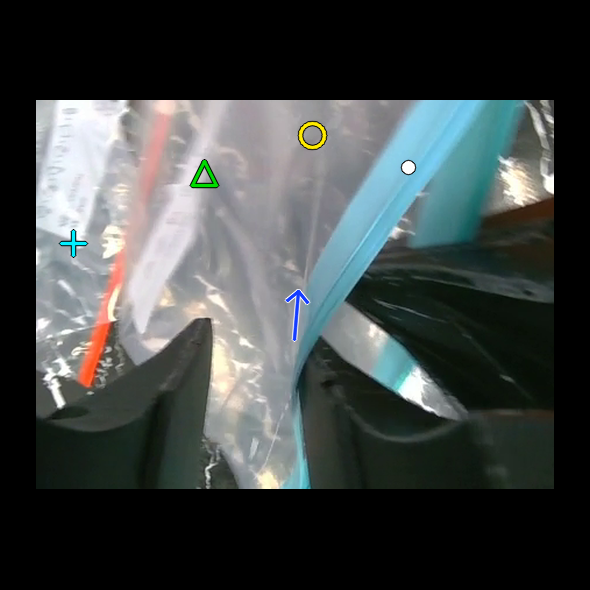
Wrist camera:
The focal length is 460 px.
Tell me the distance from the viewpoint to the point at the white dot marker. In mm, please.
95
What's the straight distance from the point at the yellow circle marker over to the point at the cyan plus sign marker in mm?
216
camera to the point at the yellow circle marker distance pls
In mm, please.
361
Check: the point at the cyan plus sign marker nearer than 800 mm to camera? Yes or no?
Yes.
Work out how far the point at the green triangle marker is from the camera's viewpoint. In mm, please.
362
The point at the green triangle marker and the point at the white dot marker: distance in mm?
293
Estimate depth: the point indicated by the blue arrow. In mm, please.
373
